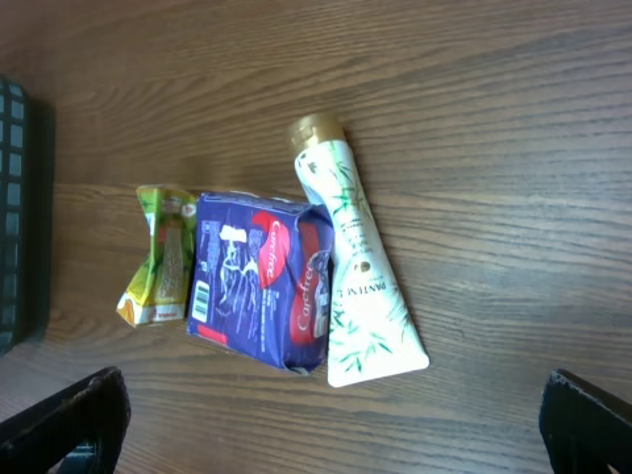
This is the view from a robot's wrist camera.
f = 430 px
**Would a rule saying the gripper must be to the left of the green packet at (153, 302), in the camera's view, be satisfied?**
No.

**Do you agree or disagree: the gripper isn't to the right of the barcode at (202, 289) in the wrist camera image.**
Disagree.

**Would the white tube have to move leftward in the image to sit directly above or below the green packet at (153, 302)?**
Yes.

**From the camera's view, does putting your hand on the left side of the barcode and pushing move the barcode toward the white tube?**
Yes.

